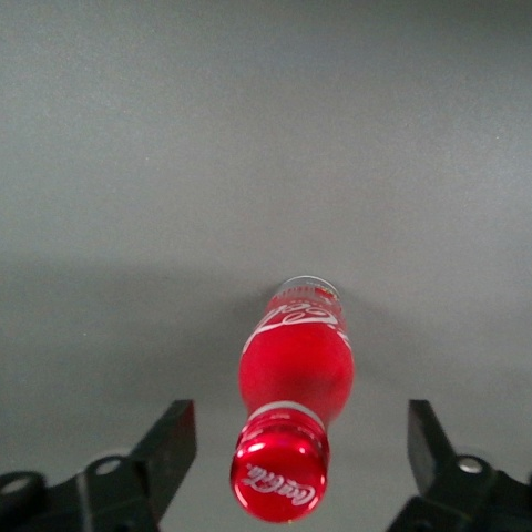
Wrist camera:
Query: What left-right and up-down translation of the end effector aligns it with the coke bottle at (294, 371), leaving depth alone?
Result: Left 0.0 inches / up 0.5 inches.
Query: Tell me the along-axis distance from the gripper's tips to the coke bottle at (294, 371).
Result: Approx. 0.2 inches.
